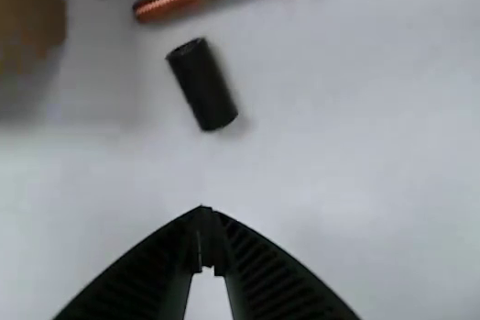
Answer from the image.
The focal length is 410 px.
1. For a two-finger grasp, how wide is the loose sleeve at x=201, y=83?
About 18 millimeters
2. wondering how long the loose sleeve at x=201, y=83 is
About 37 millimeters
